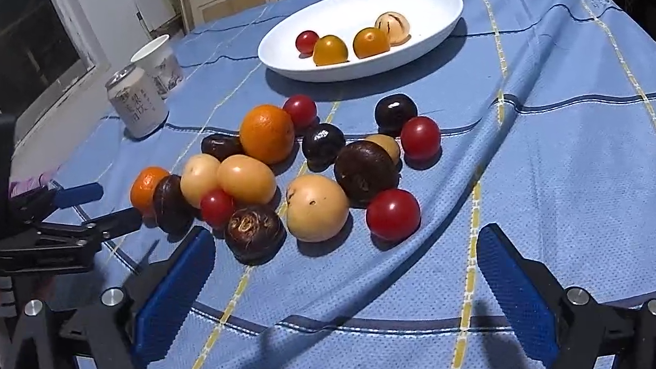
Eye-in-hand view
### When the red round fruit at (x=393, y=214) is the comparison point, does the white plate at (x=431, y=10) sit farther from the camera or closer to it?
farther

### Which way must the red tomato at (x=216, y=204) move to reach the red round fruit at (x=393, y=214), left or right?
right

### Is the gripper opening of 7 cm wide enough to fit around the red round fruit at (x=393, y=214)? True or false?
True

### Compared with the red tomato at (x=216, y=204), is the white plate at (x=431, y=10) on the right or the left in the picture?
right

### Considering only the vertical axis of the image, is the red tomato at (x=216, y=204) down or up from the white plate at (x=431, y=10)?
down

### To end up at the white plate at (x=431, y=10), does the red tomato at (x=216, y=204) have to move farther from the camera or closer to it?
farther

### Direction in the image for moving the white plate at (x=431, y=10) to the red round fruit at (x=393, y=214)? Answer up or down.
down

